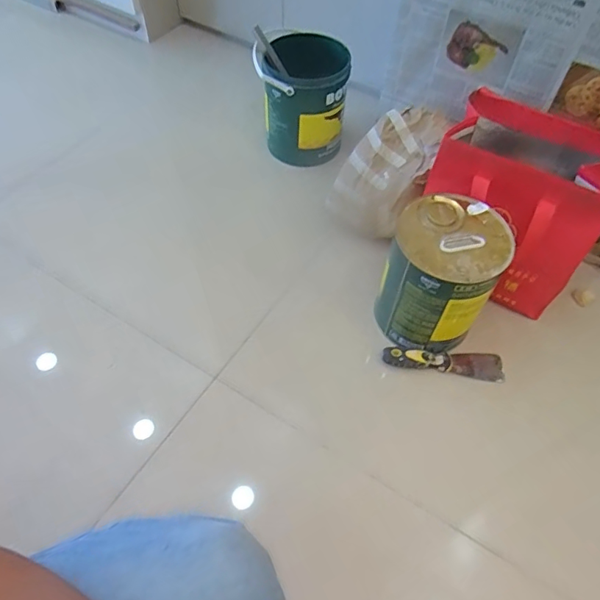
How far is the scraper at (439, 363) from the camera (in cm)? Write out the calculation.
Edge pixels: (382, 360), (503, 368)
True size ~ 19.5 cm
Apparent size = sqrt((503 - 382)**2 + (368 - 360)**2) = 121 px
Focal length ~ 490 px
Depth = focal length * true size / apparent size = 490 * 19.5 / 121 = 79.0 cm
